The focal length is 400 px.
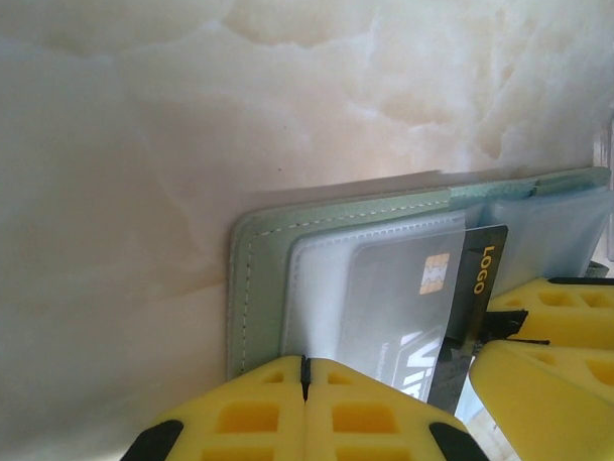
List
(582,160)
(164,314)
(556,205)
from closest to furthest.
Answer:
(164,314), (556,205), (582,160)

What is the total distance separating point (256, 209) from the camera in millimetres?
75

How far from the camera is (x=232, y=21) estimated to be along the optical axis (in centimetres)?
5.9

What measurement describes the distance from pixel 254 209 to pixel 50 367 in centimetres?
4.3

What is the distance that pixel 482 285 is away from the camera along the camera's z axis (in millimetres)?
117

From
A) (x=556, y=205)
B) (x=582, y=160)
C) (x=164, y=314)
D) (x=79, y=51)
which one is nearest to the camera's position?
(x=79, y=51)

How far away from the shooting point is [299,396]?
0.233 ft

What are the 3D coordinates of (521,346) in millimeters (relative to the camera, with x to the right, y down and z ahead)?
(58, 31, 107)

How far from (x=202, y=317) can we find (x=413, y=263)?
0.052 meters

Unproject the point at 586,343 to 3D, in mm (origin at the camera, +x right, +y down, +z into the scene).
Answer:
(86, 35, 121)

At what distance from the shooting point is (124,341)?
70 millimetres

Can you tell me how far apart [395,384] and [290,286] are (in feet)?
0.179

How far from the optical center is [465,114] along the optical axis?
0.323 ft

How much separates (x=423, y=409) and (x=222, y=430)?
0.035 metres

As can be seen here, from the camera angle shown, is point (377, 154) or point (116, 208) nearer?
point (116, 208)

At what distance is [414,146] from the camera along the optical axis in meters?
0.093

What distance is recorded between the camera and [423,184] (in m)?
0.100

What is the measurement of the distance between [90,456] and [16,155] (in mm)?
59

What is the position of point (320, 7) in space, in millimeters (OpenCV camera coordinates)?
(2, -37, 66)

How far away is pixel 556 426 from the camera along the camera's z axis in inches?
3.72

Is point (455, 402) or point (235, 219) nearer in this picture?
point (235, 219)

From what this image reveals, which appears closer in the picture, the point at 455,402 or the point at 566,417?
the point at 566,417

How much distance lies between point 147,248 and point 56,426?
0.037 meters
